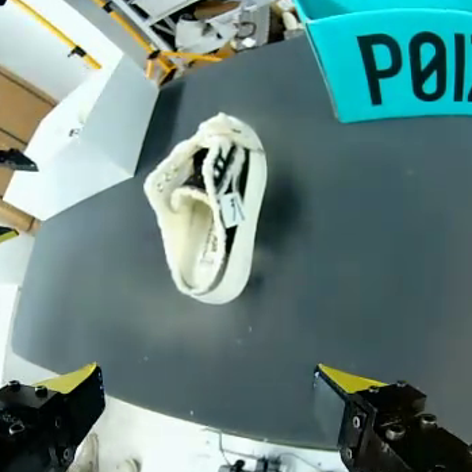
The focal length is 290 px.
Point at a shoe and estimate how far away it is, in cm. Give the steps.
Position in the image: (203, 192)
Opposite edges: (146, 196), (257, 216)
Size in the image = sqrt((257 - 146)^2 + (216 - 196)^2) = 113 px
Actual size ≈ 12.5 cm
Distance from the camera = focal length * actual size / size in the image = 290 * 12.5 / 113 = 32.1 cm
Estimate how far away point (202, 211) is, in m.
0.337
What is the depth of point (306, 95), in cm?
36.0
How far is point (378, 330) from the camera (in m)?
0.228
